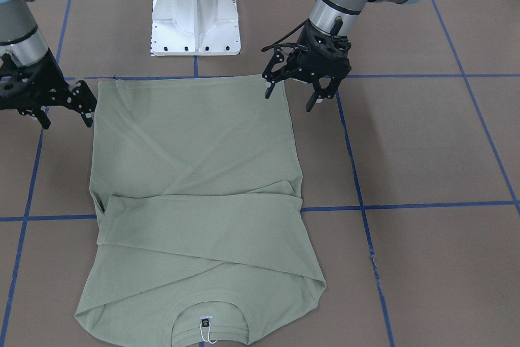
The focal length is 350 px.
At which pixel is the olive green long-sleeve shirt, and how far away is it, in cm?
(203, 238), 80.0 cm
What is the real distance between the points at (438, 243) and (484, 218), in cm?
14.5
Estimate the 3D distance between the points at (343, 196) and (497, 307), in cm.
40.0
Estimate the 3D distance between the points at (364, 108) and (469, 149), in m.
0.29
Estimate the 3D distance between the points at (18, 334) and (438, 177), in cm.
103.7
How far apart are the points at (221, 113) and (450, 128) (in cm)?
63.5
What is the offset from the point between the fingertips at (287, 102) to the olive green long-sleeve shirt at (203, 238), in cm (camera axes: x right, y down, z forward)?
-18.0, 29.9, 6.6
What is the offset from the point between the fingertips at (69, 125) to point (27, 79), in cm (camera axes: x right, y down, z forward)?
0.0, -5.7, -15.9
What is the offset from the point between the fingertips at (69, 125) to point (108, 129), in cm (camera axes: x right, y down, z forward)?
2.2, -1.1, 18.4
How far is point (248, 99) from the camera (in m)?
0.97
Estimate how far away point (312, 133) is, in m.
0.94
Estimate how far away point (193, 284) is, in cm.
76.0
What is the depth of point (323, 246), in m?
0.81
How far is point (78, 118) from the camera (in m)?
0.93
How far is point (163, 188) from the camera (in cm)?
85.2
